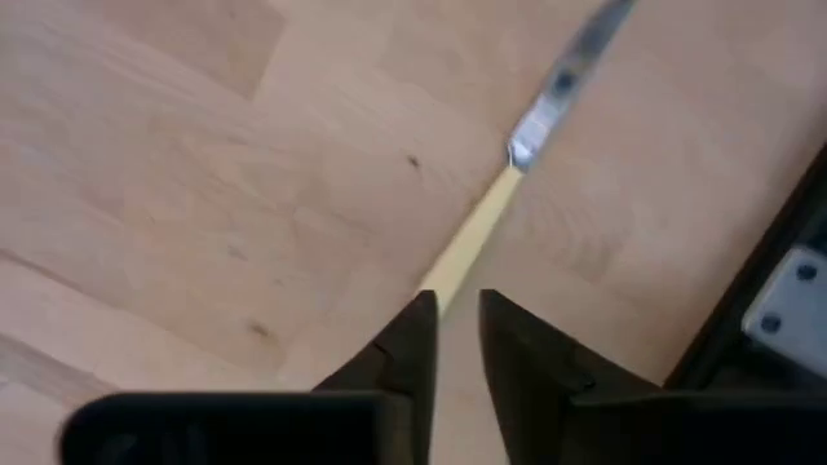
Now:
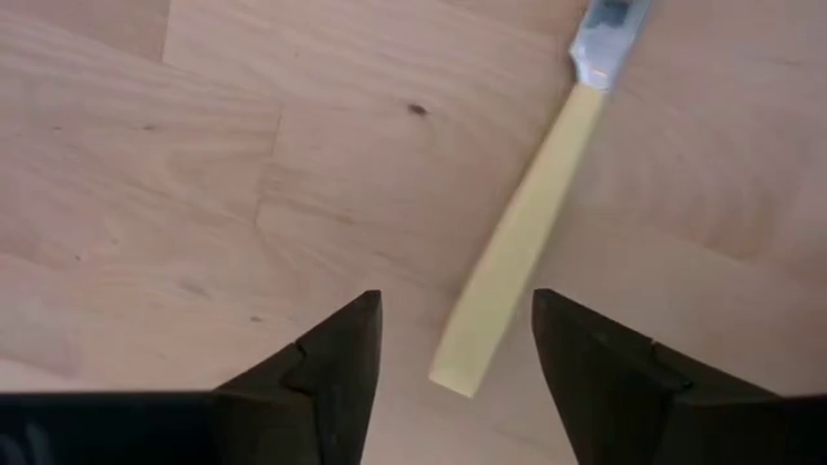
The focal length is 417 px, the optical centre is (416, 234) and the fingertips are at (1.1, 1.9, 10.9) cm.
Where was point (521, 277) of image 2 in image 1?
[460, 274]
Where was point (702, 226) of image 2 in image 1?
[568, 258]
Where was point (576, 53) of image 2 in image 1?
[511, 143]
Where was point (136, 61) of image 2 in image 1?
[234, 97]
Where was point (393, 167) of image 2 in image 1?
[392, 194]
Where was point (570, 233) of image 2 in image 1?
[493, 251]
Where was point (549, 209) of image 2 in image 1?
[482, 235]
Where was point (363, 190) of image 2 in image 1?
[370, 206]
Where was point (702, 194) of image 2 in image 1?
[569, 238]
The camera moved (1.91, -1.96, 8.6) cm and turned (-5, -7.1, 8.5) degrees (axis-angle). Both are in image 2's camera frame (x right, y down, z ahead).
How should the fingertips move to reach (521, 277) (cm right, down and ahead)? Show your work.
In image 1: (460, 274)
Lens distortion: small
Corrected for the turn = (460, 274) rotated by (5, 7.1, -8.5) degrees = (516, 227)
Shift in y = 227 - 277 = -50 px
Pixels from centre = 227 - 234 = -7 px
Depth = (focal length * move down - pixels from centre * move ahead) / shift = (417 * (-1.96) - (-7) * 8.6) / (-50) = (-817.32 - (-60.2)) / (-50) = -757.12 / (-50) = 15.1 cm
Right of the camera = (x - centre x) * depth / focal length = (521 - 416) * 15.1 / 417 = 3.8 cm
Down from the camera = (y - centre y) * depth / focal length = (277 - 234) * 15.1 / 417 = 1.6 cm
Offset = (right, down, depth) - fingertips = (3.8, 1.6, 15.1) - (1.1, 1.9, 10.9) = (2.7, -0.3, 4.2) cm
Between the fingers? no
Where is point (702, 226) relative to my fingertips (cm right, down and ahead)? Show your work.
In image 1: (568, 258)
Lens distortion: small
Corrected for the turn = (568, 258) rotated by (5, 7.1, -8.5) degrees = (629, 194)
Shift in x = 629 - 702 = -73 px
Pixels from centre = 629 - 416 = 213 px
Depth = (focal length * move right - pixels from centre * move ahead) / shift = (417 * 1.91 - 213 * 8.6) / (-73) = (796.47 - 1831.8) / (-73) = -1035.33 / (-73) = 14.2 cm
Right of the camera = (x - centre x) * depth / focal length = (702 - 416) * 14.2 / 417 = 9.7 cm
Down from the camera = (y - centre y) * depth / focal length = (226 - 234) * 14.2 / 417 = -0.3 cm
Offset = (right, down, depth) - fingertips = (9.7, -0.3, 14.2) - (1.1, 1.9, 10.9) = (8.6, -2.2, 3.3) cm
Between the fingers? no
